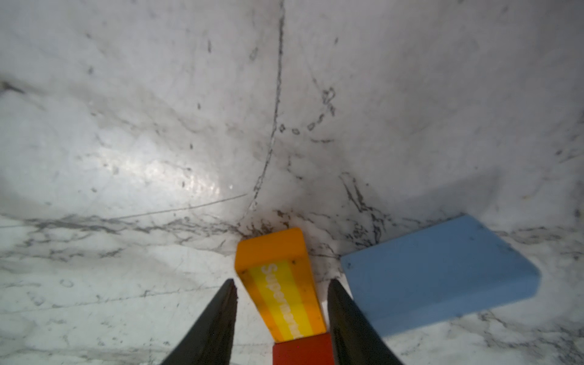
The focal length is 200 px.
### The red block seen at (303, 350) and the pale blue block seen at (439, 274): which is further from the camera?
red block

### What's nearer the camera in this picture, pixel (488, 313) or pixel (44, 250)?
pixel (44, 250)

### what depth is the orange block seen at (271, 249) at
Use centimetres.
8.0

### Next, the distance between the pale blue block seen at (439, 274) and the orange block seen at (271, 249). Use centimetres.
6.2

